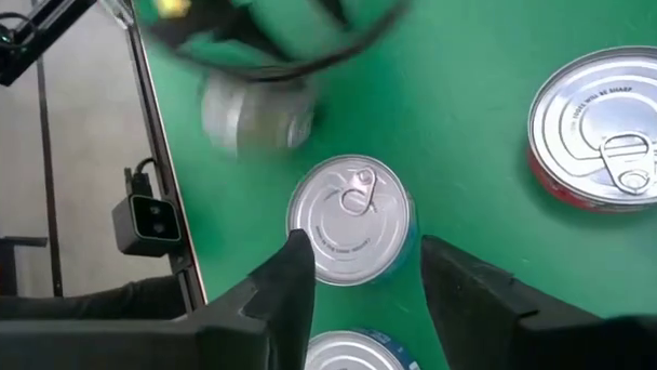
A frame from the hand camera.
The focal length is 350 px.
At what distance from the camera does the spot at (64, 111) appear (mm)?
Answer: roughly 2235 millimeters
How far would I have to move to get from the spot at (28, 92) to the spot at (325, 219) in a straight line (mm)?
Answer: roughly 3196 millimeters
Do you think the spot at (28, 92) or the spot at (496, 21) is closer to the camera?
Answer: the spot at (496, 21)
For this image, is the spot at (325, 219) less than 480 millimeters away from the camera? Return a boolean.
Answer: true
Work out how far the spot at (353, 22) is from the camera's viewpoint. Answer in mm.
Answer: roughly 307 millimeters
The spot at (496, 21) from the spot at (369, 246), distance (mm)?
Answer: roughly 187 millimeters
